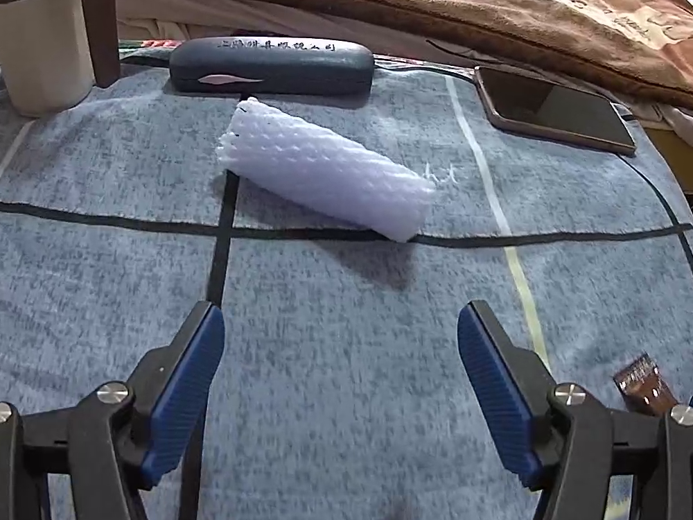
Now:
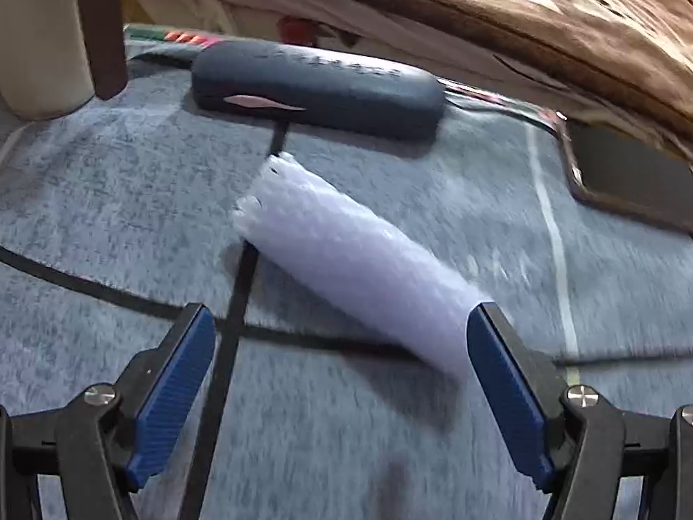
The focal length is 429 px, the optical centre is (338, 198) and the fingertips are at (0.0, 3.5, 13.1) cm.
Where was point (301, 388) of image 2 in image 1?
[283, 267]
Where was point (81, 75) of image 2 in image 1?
[82, 72]
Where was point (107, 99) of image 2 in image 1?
[105, 87]
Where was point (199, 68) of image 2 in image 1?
[176, 59]
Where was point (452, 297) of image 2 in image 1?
[401, 185]
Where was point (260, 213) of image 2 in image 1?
[237, 142]
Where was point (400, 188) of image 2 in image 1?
[344, 128]
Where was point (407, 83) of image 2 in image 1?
[344, 53]
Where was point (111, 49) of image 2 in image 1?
[108, 47]
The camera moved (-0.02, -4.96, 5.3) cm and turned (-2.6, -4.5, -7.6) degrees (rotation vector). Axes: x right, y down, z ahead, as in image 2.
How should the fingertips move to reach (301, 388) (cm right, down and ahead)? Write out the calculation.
In image 1: (283, 267)
Lens distortion: too large to triangulate
Estimated depth ≈ 14.6 cm
Right of the camera ≈ -1.4 cm
Down from the camera ≈ 7.0 cm
Offset = (right, down, depth) - fingertips = (-1.4, 7.0, 14.6) - (0.0, 3.5, 13.1) = (-1.4, 3.5, 1.5) cm
If I closed now, would that point be between the fingertips? no
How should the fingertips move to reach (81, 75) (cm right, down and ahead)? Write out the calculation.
In image 1: (82, 72)
Lens distortion: too large to triangulate
Estimated depth ≈ 19.4 cm
Right of the camera ≈ -13.9 cm
Down from the camera ≈ -6.6 cm
Offset = (right, down, depth) - fingertips = (-13.9, -6.6, 19.4) - (0.0, 3.5, 13.1) = (-13.9, -10.1, 6.3) cm
If I closed now, would that point be between the fingertips? no
